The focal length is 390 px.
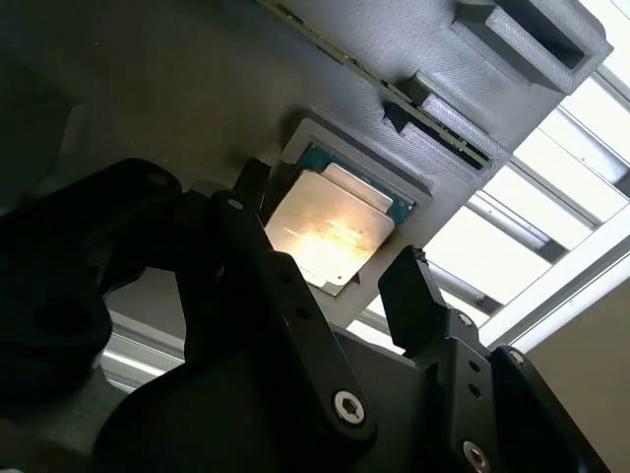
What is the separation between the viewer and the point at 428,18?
12.2 cm

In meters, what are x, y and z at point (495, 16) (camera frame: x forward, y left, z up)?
(0.103, -0.048, 0.059)

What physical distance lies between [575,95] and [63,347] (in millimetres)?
172

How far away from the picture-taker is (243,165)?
0.148m

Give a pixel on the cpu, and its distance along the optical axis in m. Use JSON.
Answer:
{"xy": [330, 232], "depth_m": 0.147}

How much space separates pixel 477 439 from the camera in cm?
7.1

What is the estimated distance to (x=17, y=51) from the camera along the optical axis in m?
0.127

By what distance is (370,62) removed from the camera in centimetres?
12.9

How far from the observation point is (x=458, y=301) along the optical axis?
0.195m

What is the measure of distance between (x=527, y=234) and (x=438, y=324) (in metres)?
0.087

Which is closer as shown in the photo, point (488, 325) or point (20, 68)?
point (20, 68)

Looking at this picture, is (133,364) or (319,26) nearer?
(319,26)

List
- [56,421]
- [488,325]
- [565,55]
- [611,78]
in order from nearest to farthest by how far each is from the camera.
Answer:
[56,421], [565,55], [611,78], [488,325]

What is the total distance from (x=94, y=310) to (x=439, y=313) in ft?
0.312

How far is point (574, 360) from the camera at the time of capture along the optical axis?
280mm

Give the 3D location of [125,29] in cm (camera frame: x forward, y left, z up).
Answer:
(12.4, 6.1, 6.6)

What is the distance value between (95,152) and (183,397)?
11.8cm

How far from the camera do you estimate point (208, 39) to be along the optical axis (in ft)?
0.412
